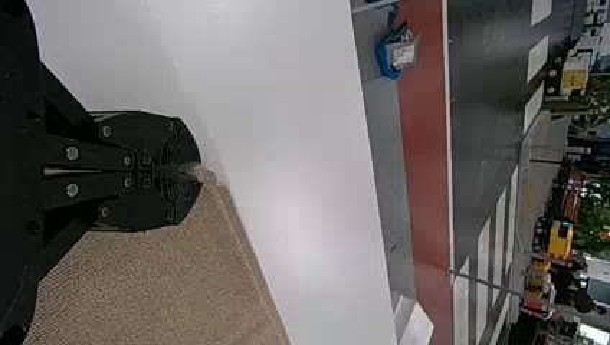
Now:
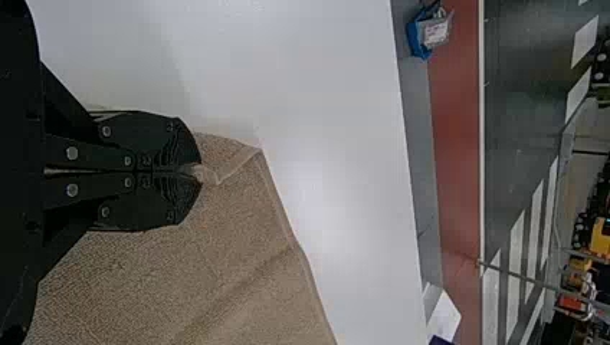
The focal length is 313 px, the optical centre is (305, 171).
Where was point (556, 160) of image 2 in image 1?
[516, 169]
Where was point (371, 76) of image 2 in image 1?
[340, 136]
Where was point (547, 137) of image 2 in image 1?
[507, 148]
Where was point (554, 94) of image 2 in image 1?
[512, 107]
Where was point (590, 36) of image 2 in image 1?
[542, 54]
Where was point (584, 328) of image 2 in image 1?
[546, 326]
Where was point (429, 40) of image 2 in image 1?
[398, 62]
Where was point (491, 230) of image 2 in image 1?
[459, 239]
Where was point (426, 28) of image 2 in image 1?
[395, 50]
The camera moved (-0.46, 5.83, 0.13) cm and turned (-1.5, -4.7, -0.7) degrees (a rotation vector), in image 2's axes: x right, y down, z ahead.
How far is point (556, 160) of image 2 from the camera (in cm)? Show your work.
Same point in image 1: (516, 169)
Lens distortion: small
Corrected for the turn = (516, 169) rotated by (1.5, 4.7, 0.7) degrees = (556, 163)
Disparity in y = 163 - 160 = 3 px, too small to triangulate
Depth by eye: about 522.5 cm
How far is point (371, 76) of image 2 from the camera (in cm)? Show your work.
Same point in image 1: (340, 136)
Lens distortion: small
Corrected for the turn = (340, 136) rotated by (1.5, 4.7, 0.7) degrees = (367, 128)
Disparity in y = 128 - 76 = 52 px
Pixels from centre = 128 - 171 = -43 px
Depth = (focal length * move down - pixels from centre * move ahead) / disparity = (313 * 5.83 - (-43) * 0.13) / 52 = (1824.79 - (-5.59)) / 52 = 1830.38 / 52 = 35.2 cm
